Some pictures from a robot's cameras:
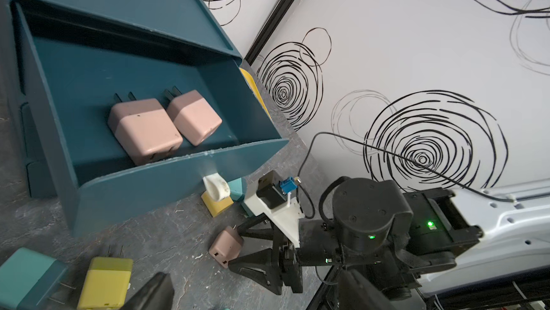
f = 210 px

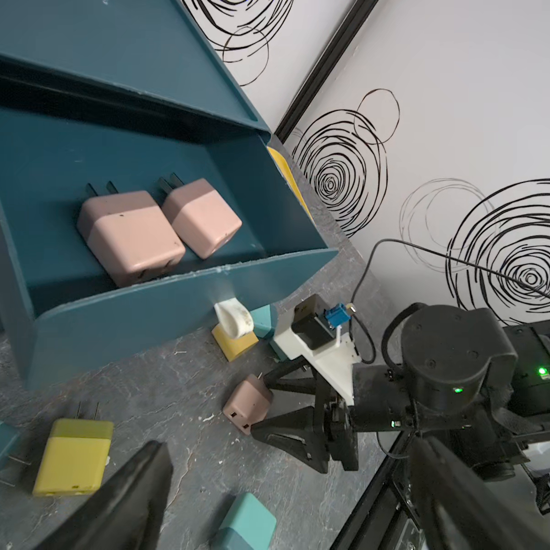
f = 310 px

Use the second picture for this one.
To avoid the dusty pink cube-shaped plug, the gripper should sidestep right.
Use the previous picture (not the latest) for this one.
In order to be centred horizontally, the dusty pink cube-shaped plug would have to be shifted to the right.
